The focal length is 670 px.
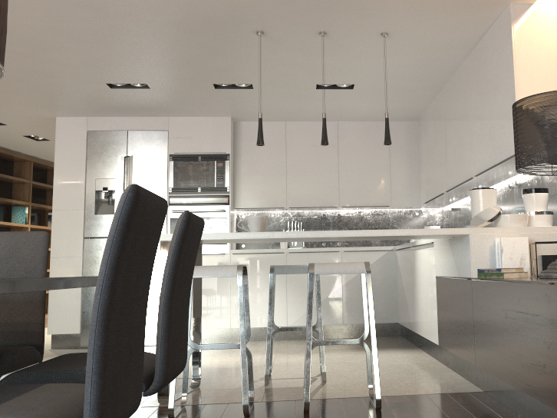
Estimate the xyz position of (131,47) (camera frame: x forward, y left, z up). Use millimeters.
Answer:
(5374, 1127, 1256)

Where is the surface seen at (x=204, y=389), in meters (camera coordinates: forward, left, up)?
(4.61, 0.47, -1.18)

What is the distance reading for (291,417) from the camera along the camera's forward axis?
143 inches

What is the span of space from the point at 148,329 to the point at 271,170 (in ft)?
7.21

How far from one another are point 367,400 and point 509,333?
1.00m

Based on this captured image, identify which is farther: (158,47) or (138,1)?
(158,47)

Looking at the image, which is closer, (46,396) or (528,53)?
(46,396)

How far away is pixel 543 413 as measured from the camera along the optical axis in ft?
9.93

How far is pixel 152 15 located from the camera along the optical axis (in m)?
4.69

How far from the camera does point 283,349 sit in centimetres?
673

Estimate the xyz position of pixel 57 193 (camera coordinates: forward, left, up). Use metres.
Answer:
(7.75, 2.37, 0.18)

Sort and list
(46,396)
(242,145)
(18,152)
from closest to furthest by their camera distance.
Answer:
(46,396) → (242,145) → (18,152)

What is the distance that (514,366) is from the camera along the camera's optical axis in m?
3.32

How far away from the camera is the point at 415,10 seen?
447cm

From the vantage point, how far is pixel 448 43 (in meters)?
5.13

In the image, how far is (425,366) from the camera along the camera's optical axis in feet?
16.9

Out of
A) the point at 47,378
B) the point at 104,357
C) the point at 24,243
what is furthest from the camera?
the point at 24,243

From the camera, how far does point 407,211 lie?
818 cm

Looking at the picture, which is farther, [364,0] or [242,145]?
[242,145]

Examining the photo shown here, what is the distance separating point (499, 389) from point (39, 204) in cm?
845

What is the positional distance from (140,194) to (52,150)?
29.3 ft

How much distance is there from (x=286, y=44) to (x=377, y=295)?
3369mm

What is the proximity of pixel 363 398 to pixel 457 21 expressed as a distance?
2.65m
